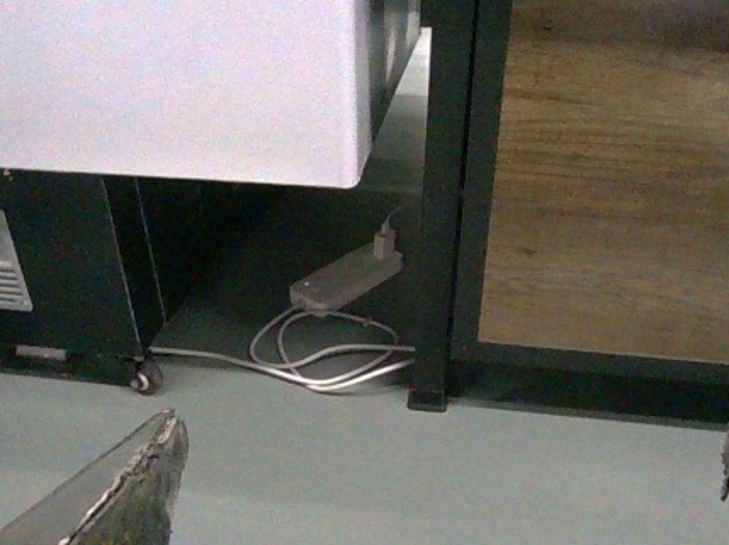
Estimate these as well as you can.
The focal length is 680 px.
**Question:** Give the depth of point 663,240 relative to the camera.
A. 163 centimeters
B. 76 centimeters
C. 351 centimeters
D. 755 centimeters
**Answer:** B.

**Question:** How much distance separates the camera from point 559,350?
A. 30 centimeters
B. 50 centimeters
C. 140 centimeters
D. 84 centimeters
**Answer:** D.

**Question:** Tell which is farther away: point 415,423 or point 34,518.
A. point 34,518
B. point 415,423
**Answer:** B.

**Question:** What's the distance between point 663,240 and point 167,440?
A. 76 centimeters
B. 54 centimeters
**Answer:** A.

**Question:** Pick the nearer of point 658,213 and point 167,440.
A. point 658,213
B. point 167,440
**Answer:** B.

**Question:** What's the camera's distance to point 157,501?
A. 4 centimeters
B. 9 centimeters
C. 2 centimeters
**Answer:** B.

